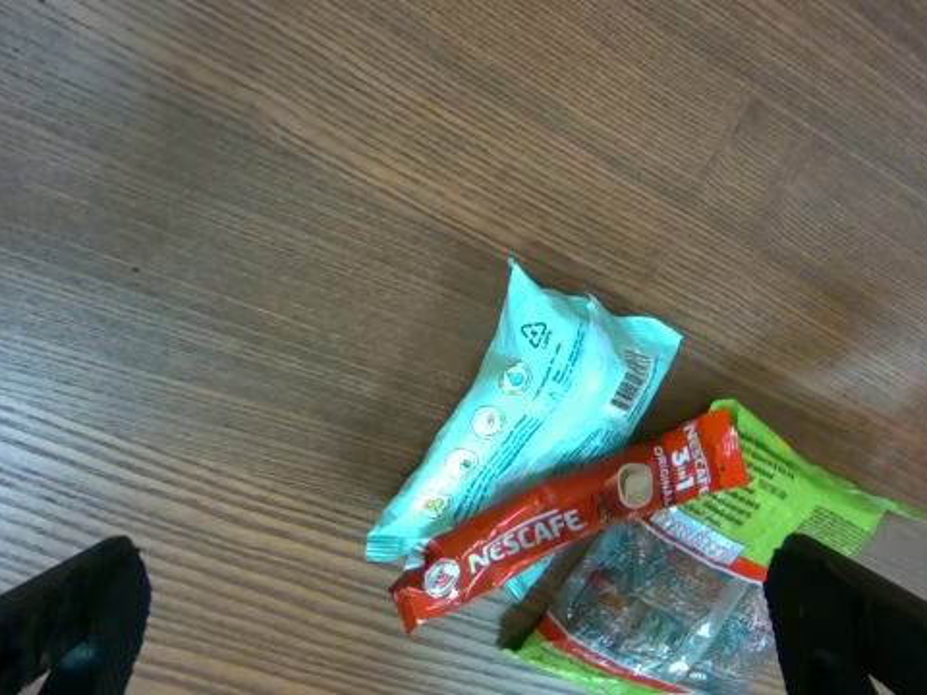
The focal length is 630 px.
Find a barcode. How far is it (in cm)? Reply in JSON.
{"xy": [638, 360], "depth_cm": 24.2}
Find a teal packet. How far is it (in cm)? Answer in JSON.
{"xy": [551, 408], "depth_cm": 22.9}
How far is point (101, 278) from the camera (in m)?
0.212
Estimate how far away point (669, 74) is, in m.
0.237
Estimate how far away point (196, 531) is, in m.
0.247
